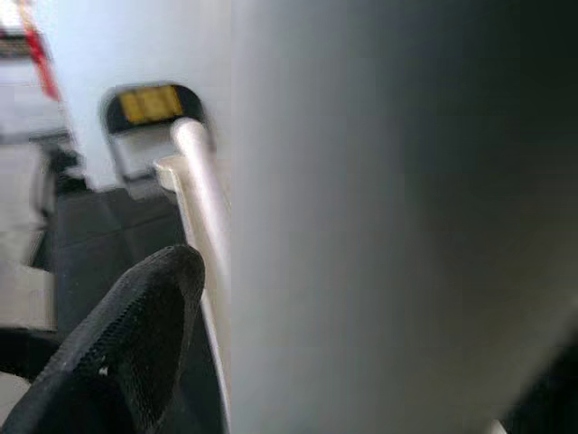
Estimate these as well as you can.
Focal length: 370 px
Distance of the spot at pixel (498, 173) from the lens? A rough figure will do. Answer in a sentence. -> From the viewpoint of this photo, the spot at pixel (498, 173) is 4 inches away.
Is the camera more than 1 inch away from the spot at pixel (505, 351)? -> yes
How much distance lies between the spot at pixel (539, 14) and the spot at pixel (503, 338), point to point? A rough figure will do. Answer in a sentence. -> In the real scene, the spot at pixel (539, 14) and the spot at pixel (503, 338) are separated by 4 inches, point to point.
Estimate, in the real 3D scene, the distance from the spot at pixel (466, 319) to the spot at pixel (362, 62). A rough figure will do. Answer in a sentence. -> The distance separating the spot at pixel (466, 319) and the spot at pixel (362, 62) is roughly 4 inches.
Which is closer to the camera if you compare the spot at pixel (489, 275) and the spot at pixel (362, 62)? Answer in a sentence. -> Comparing how far the spot at pixel (489, 275) and the spot at pixel (362, 62) are from the camera, the nearer is the spot at pixel (489, 275).
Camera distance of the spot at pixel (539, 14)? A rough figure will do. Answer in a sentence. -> In this image, the depth of the spot at pixel (539, 14) is roughly 5 inches.
